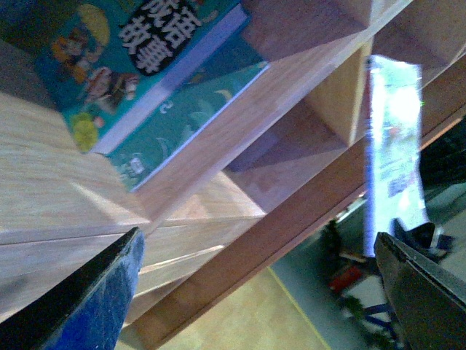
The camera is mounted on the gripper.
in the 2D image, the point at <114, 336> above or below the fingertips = below
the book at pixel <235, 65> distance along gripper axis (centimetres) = 28
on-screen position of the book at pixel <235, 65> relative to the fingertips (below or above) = above
